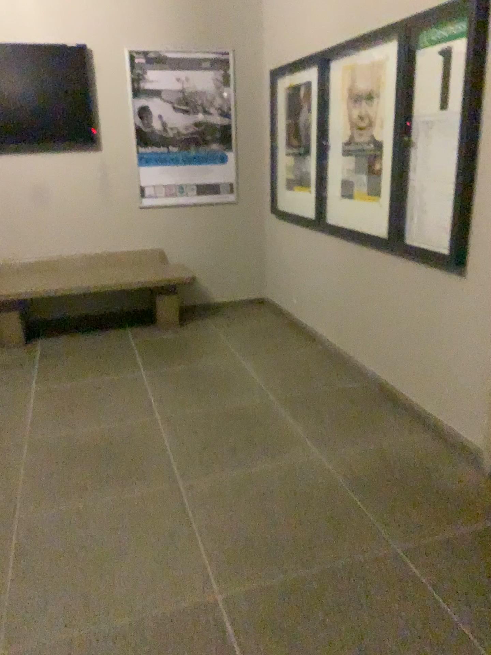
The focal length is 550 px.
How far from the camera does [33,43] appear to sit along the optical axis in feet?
13.5

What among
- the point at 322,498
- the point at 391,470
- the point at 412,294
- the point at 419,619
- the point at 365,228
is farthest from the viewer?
the point at 365,228

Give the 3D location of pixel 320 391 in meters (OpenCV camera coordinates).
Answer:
(0.46, 0.43, 3.32)

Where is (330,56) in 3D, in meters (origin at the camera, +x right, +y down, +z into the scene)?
(0.54, -1.67, 3.47)

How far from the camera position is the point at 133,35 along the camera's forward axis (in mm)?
4328

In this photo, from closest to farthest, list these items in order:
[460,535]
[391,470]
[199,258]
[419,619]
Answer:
[419,619], [460,535], [391,470], [199,258]

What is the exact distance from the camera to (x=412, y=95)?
2.72 meters

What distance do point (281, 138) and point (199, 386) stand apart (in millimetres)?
2186

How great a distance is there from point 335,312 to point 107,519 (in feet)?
7.17

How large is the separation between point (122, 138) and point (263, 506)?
3336 mm

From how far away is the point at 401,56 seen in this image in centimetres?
279

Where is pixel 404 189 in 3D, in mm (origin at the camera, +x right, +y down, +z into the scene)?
(838, -687, 2883)

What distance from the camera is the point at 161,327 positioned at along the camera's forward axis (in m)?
4.47

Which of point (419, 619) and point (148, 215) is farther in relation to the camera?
point (148, 215)

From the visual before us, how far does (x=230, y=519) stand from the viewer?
87.4 inches

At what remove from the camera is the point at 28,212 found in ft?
14.5

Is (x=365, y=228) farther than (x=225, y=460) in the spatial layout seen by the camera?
Yes

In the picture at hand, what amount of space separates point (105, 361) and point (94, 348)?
0.97ft

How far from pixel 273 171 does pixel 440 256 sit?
232 centimetres

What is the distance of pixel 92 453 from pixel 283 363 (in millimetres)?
1489

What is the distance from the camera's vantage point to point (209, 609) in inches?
70.7

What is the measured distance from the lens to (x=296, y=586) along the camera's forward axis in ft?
6.14

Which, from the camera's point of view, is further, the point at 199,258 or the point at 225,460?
the point at 199,258
